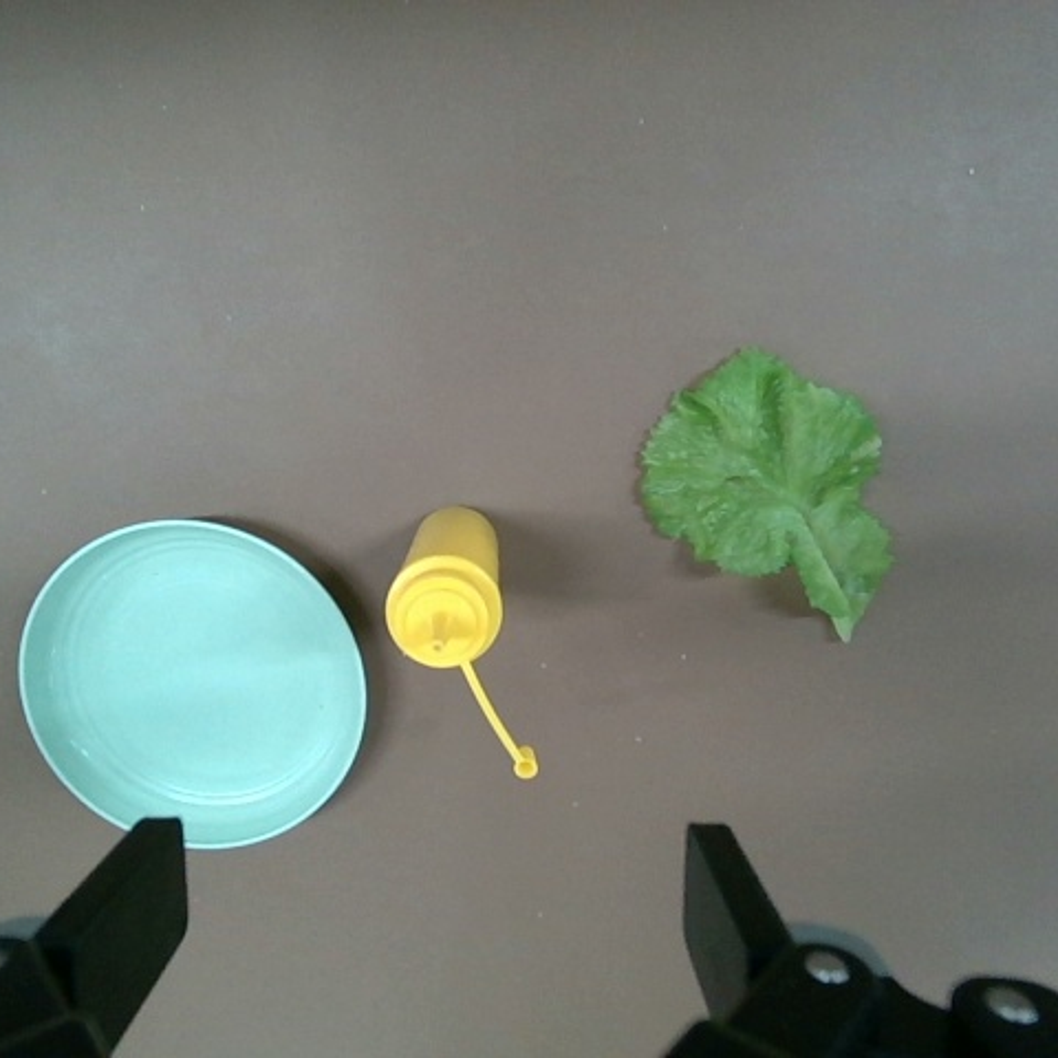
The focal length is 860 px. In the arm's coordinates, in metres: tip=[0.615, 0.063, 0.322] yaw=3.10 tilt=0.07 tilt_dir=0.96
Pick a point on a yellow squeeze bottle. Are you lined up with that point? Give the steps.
Yellow squeeze bottle: pixel (441, 600)
Spot straight below the gripper: (485, 601)
Offset right in the image ≈ -0.016 m
Offset up in the image ≈ 0.002 m
Image right, in the arm's axes = (cos(yaw), sin(yaw)) = (cos(3.10), sin(3.10)) = (-0.999, 0.042)
Image up, in the arm's axes = (-sin(yaw), cos(yaw)) = (-0.042, -0.999)
Move = offset right * image right + offset up * image up = -0.016 * (-0.999, 0.042) + 0.002 * (-0.042, -0.999) = (0.016, -0.003) m
Target = tip + move = (0.615, 0.063) + (0.016, -0.003) = (0.631, 0.060) m
Length of the move = sqrt(0.016^2 + (-0.003)^2) = 0.016 m
Lined up (within 0.02 m)? 0.016 < 0.02, so yes
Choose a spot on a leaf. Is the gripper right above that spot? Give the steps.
Leaf: pixel (761, 457)
Spot straight below the gripper: (485, 601)
Offset right in the image ≈ 0.144 m
Offset up in the image ≈ 0.045 m
Image right, in the arm's axes = (cos(yaw), sin(yaw)) = (cos(3.10), sin(3.10)) = (-0.999, 0.042)
Image up, in the arm's axes = (-sin(yaw), cos(yaw)) = (-0.042, -0.999)
Move = offset right * image right + offset up * image up = 0.144 * (-0.999, 0.042) + 0.045 * (-0.042, -0.999) = (-0.146, -0.039) m
Target = tip + move = (0.615, 0.063) + (-0.146, -0.039) = (0.469, 0.024) m
Length of the move = sqrt((-0.146)^2 + (-0.039)^2) = 0.151 m
Lined up (within 0.02 m)? 0.151 >= 0.02, so no
